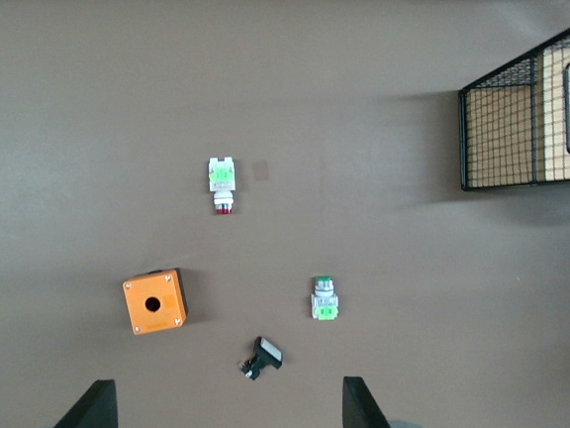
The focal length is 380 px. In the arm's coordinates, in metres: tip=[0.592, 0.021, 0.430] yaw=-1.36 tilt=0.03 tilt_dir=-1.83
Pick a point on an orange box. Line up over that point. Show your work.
Orange box: at (155, 296)
Where the gripper would land: (243, 253)
Error right in the picture ≈ -0.124 m
Error up in the picture ≈ -0.050 m
Picture right, in the arm's axes = (cos(yaw), sin(yaw)) = (cos(-1.36), sin(-1.36)) = (0.209, -0.978)
Picture up, in the arm's axes = (-sin(yaw), cos(yaw)) = (0.978, 0.209)
Move = error right × picture right + error up × picture up = -0.124 × (0.209, -0.978) + (-0.050) × (0.978, 0.209) = (-0.075, 0.111) m
Goal = tip + move = (0.592, 0.021) + (-0.075, 0.111) = (0.517, 0.132) m
Length of the move = √((-0.075)² + 0.111²) = 0.134 m
Lined up to begin with (within 0.02 m)? 0.134 ≥ 0.02, so no
